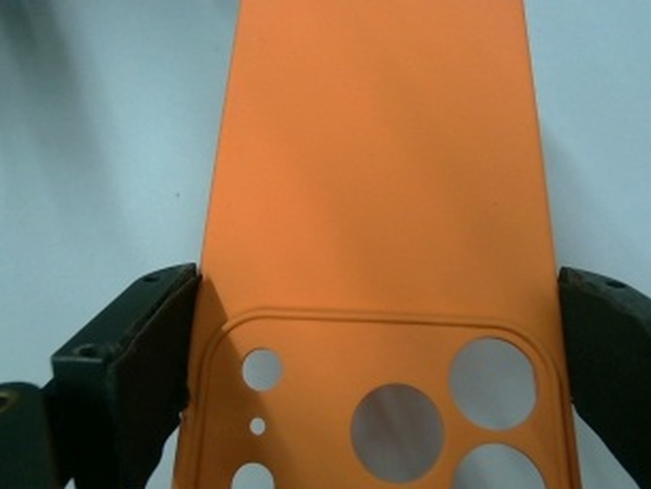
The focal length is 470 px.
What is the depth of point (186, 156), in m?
0.184
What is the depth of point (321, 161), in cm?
9.3
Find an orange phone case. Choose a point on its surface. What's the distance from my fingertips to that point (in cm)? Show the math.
Where the fingertips would meet: at (365, 283), depth ≈ 11.2 cm
Orange phone case: at (380, 255), depth ≈ 8.6 cm
Ahead = object depth − fingertip depth = 8.6 − 11.2 = -2.6 cm
Right of the fingertips ≈ 0.1 cm
Down from the fingertips ≈ -0.7 cm
Total distance = √(ahead² + right² + down²) = √((-2.6)² + 0.1² + (-0.7)²) = 2.7 cm
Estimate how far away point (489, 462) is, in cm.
13.7
